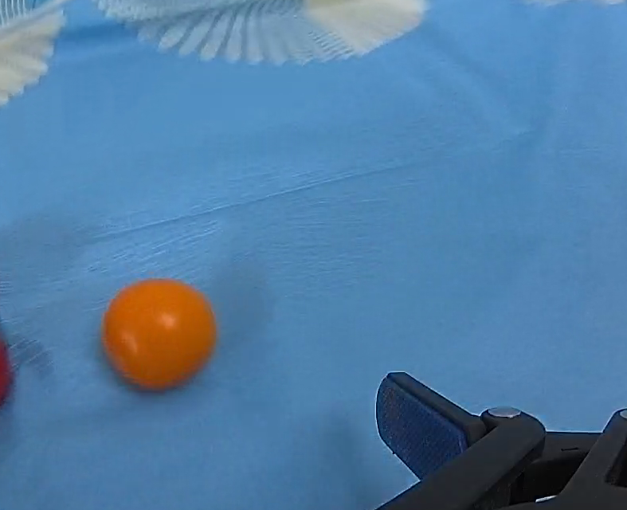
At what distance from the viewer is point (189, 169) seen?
0.905 feet

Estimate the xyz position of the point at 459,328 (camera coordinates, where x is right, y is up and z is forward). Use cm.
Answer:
(5.7, -2.8, 22.4)

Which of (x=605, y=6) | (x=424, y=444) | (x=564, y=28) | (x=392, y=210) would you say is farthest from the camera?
(x=605, y=6)

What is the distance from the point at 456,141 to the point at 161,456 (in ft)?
0.735

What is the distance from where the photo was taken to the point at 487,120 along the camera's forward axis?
1.082ft

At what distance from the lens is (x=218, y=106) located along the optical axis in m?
0.317

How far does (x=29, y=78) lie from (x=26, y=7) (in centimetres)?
9.5

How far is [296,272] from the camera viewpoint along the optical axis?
0.771 feet

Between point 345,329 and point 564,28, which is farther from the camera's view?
point 564,28

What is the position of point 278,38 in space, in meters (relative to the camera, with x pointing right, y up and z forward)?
(-0.020, 0.143, 0.378)

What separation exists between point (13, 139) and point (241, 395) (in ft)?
0.633

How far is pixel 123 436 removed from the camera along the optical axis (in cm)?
17.7

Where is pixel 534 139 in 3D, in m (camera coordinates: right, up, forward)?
(0.127, 0.063, 0.318)

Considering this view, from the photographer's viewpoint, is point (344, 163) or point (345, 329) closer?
point (345, 329)

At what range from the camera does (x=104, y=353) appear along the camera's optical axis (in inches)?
7.86

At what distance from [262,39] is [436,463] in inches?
12.89

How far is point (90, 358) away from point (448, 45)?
1.030 ft

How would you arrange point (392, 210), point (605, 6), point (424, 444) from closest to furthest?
point (424, 444), point (392, 210), point (605, 6)

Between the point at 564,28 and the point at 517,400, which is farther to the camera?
the point at 564,28

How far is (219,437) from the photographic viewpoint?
180 millimetres

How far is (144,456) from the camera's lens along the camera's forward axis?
173mm

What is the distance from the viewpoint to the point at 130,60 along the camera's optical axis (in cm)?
34.5

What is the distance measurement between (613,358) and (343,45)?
0.856 ft
